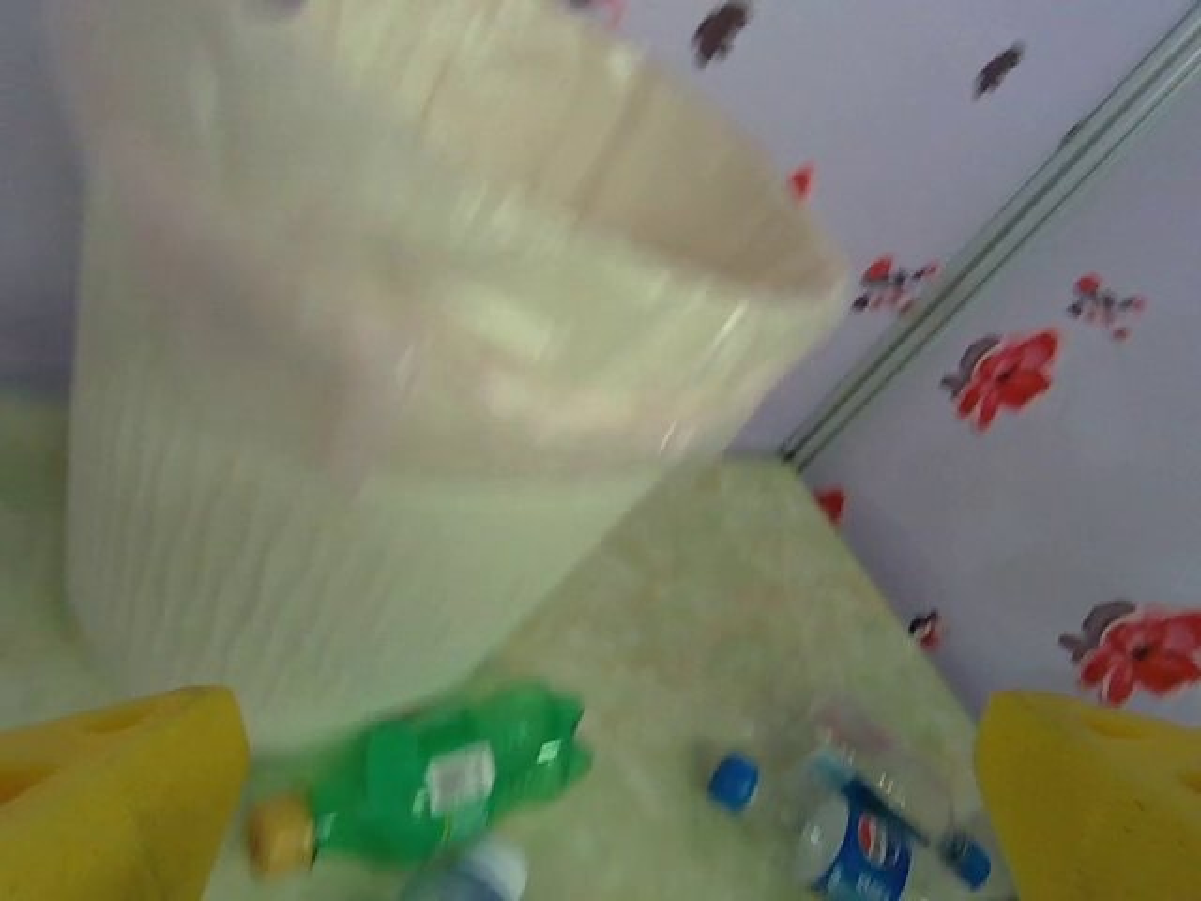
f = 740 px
the green bottle at (x=423, y=783) depth from viewpoint: 30.7 cm
the green bottle at (x=423, y=783) len: 14.8 cm
the green bottle at (x=423, y=783) aperture needed: 5.7 cm
depth to the white cap at (x=494, y=862): 31.5 cm
